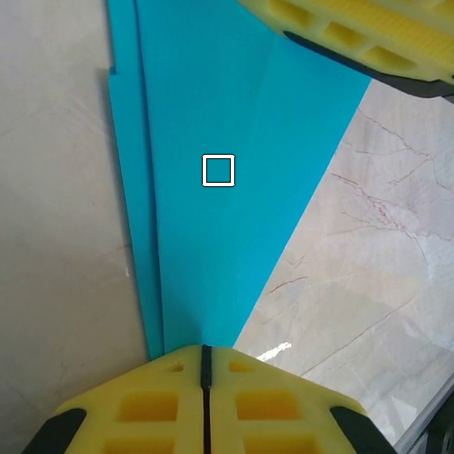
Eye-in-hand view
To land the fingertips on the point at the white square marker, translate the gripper 0.00 metres right, 0.05 metres up and 0.02 metres forward.
